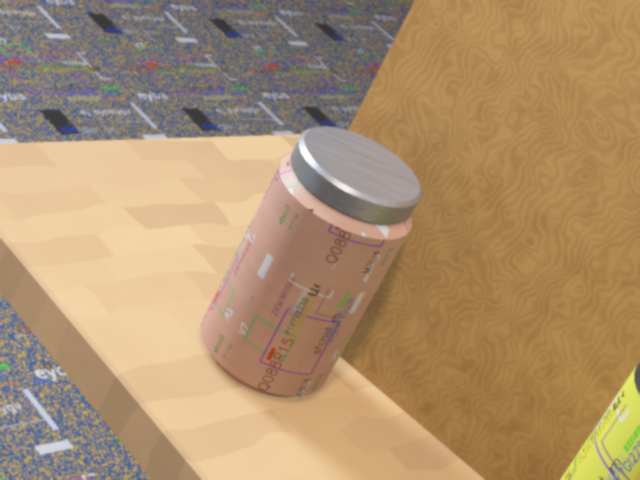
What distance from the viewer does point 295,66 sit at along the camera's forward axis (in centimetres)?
343.8

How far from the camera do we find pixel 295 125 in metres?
3.194

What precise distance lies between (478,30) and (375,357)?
0.646 feet

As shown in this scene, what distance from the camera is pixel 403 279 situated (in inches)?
35.11

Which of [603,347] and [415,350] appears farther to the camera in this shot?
[415,350]

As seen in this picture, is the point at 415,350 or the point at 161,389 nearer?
the point at 161,389

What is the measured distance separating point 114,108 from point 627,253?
2.185m

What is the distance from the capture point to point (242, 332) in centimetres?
84.4

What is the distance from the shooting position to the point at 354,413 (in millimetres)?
884

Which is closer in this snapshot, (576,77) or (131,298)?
(576,77)

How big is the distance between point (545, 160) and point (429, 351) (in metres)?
0.131

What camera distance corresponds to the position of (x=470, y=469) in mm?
888

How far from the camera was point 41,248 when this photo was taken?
885 millimetres

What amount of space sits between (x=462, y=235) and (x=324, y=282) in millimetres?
90

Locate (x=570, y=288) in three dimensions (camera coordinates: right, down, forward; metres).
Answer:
(0.130, 0.025, 0.835)

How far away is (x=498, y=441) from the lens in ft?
2.875

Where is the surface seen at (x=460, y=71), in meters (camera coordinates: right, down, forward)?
(0.074, -0.089, 0.849)

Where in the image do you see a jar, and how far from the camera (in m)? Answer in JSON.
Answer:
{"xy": [310, 262], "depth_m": 0.815}
